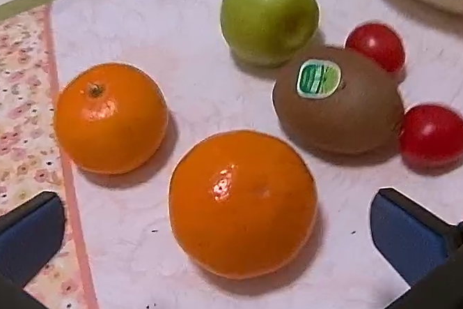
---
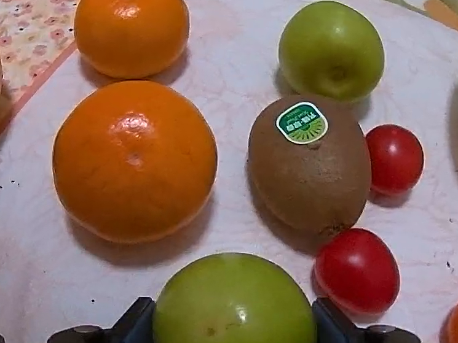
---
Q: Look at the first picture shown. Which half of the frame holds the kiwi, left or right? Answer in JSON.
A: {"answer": "right"}
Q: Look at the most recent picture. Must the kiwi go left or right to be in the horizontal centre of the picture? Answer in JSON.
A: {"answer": "left"}
